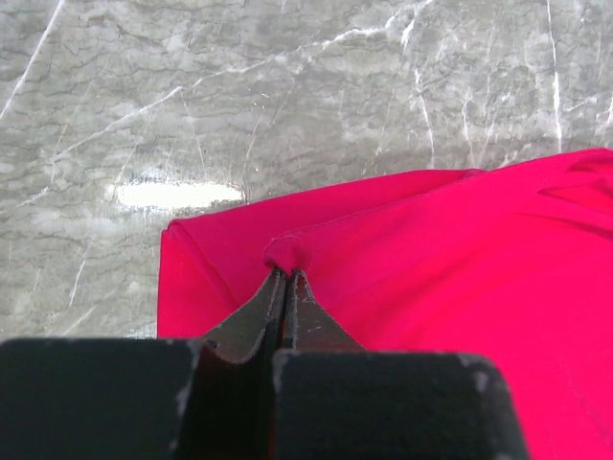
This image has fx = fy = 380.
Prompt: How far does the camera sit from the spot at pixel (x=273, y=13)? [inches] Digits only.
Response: 10.2

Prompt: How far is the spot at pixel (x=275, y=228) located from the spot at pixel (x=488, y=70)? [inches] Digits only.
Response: 8.5

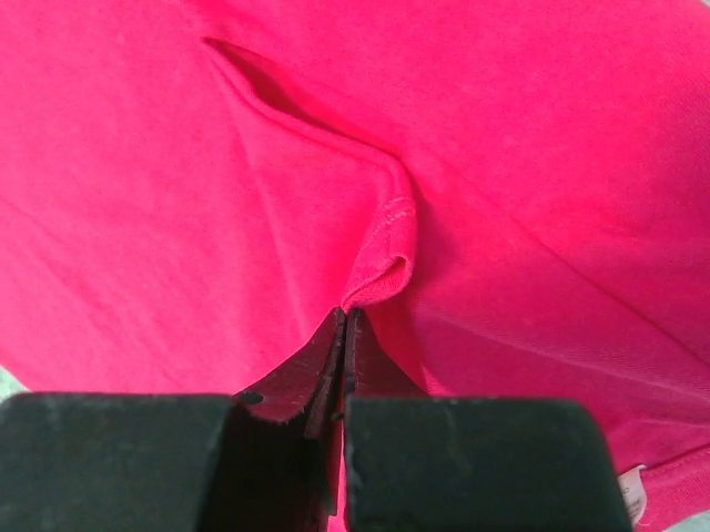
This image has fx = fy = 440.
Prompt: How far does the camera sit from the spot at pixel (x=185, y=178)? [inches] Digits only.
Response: 7.0

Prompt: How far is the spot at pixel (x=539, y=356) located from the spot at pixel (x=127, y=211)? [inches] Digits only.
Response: 7.3

